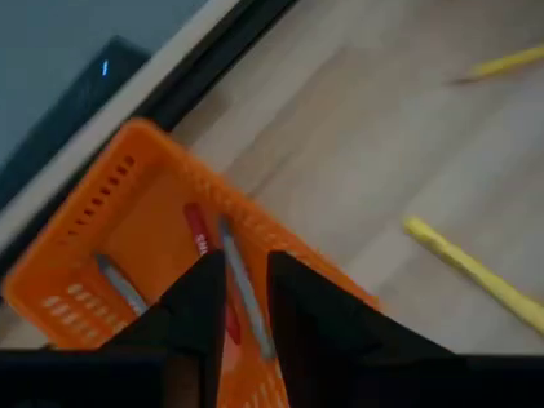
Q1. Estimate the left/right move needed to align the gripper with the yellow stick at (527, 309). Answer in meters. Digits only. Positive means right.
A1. +0.160

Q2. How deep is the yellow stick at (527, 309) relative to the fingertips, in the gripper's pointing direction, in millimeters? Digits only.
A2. 96

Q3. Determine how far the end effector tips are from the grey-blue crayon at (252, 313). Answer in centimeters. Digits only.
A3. 13.8

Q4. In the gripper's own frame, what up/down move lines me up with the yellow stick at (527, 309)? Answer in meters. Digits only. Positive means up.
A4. -0.077

